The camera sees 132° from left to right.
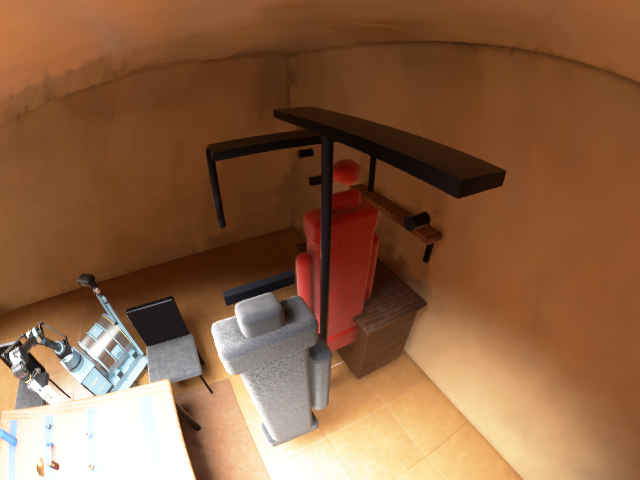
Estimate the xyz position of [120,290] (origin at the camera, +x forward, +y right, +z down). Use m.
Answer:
(3.190, -2.814, 0.712)

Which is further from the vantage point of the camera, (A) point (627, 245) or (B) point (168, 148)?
(B) point (168, 148)

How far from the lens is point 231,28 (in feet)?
3.673

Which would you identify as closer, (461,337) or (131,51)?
(131,51)

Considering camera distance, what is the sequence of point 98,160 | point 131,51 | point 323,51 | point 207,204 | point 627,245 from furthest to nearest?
point 207,204, point 98,160, point 323,51, point 131,51, point 627,245

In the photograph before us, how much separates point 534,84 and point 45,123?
4516 millimetres

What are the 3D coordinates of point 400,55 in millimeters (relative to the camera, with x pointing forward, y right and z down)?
(1633, 575, -1319)

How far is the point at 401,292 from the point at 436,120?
1340mm

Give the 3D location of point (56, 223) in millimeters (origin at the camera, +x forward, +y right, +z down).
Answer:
(2577, -3575, -224)

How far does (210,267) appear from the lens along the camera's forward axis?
12.092 ft

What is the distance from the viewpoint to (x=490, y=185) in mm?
529

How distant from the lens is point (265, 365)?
2.947ft

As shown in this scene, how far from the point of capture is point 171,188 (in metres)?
3.301

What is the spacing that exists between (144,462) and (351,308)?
171.2 cm

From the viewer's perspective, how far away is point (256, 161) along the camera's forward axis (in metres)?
3.722

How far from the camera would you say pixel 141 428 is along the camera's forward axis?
1.178 meters

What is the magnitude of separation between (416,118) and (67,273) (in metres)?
4.800

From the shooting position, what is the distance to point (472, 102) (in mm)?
1303

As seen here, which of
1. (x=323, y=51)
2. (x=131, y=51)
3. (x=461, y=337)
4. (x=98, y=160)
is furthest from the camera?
(x=98, y=160)

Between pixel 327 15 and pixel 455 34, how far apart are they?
2.163 ft

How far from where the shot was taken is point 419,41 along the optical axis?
144.2 cm

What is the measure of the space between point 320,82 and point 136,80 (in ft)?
7.141

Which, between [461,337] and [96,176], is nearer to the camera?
[461,337]
